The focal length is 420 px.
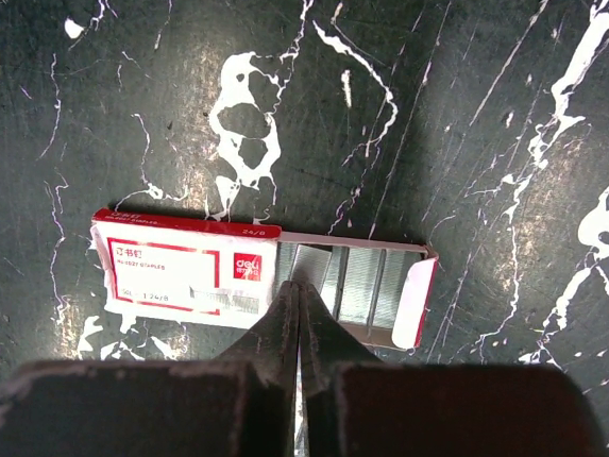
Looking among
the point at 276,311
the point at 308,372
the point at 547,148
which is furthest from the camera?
the point at 547,148

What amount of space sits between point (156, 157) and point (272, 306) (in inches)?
2.81

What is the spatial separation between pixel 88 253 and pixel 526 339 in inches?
6.95

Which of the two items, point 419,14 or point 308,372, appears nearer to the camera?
point 308,372

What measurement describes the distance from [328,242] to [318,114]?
0.04 meters

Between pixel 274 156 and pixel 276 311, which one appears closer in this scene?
pixel 276 311

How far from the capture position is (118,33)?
135 mm

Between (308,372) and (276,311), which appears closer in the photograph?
(308,372)

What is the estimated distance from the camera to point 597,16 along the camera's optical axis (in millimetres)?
119

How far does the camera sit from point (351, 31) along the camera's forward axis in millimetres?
127

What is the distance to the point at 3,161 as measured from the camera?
0.512 feet

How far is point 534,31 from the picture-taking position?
0.400 feet

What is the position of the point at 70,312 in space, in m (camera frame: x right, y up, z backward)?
(-0.102, -0.037, -0.179)

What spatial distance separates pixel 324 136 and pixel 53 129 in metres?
0.10

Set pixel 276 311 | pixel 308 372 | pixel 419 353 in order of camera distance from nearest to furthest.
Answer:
pixel 308 372 < pixel 276 311 < pixel 419 353

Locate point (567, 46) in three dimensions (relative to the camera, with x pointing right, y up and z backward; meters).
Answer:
(0.077, 0.053, -0.122)

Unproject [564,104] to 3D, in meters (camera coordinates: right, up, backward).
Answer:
(0.080, 0.038, -0.128)

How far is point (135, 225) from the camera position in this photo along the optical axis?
0.15 m

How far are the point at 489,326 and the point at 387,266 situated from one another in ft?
0.16

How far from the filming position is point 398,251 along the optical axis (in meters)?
0.15

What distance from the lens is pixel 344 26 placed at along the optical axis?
0.13 m

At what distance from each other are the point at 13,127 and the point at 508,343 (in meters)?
0.20

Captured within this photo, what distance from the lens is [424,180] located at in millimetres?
141
